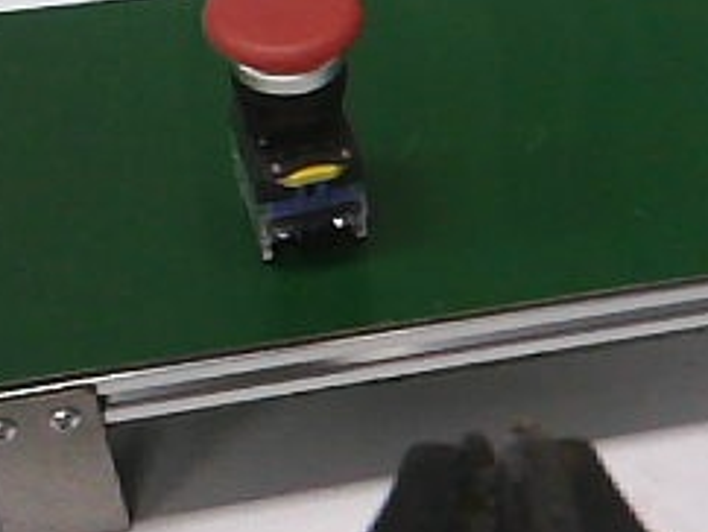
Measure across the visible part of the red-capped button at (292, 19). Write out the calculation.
Actual size ≈ 3.8 cm
Edge pixels: (203, 19), (361, 19)
Size in the image = 361 - 203 = 158 px
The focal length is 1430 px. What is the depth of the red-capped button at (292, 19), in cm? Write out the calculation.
Distance = focal length * actual size / size in the image = 1430 * 3.8 / 158 = 34.4 cm
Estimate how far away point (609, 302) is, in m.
0.38
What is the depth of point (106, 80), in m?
0.43
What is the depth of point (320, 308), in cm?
37.6
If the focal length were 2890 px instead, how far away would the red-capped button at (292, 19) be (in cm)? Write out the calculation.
Distance = focal length * actual size / size in the image = 2890 * 3.8 / 158 = 69.5 cm
